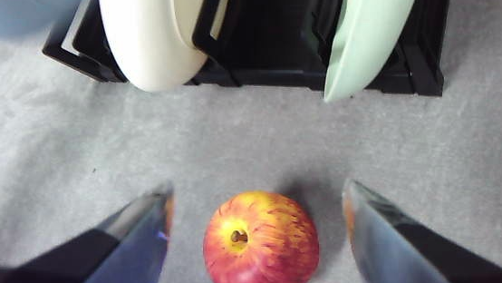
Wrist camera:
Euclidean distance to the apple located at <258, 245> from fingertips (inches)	4.9
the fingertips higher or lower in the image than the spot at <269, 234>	higher
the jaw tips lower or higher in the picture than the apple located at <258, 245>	higher
